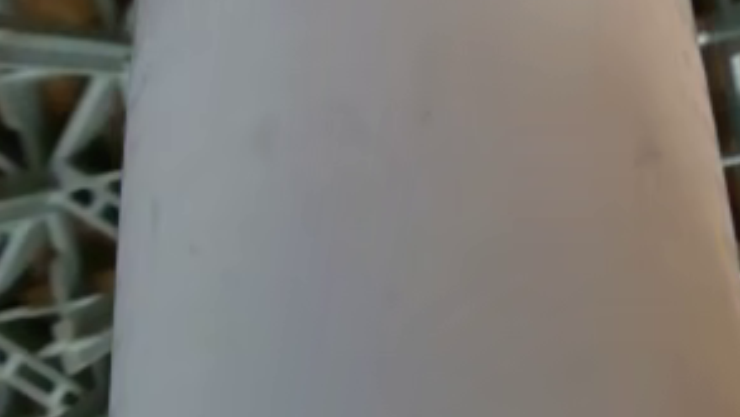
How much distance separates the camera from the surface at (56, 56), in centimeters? 22.8 centimeters
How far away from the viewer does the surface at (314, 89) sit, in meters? 0.077 meters
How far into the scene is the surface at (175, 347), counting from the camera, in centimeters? 7.5 centimeters
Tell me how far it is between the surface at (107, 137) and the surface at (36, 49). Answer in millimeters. 59 millimeters
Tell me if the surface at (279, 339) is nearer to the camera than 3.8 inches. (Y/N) Y
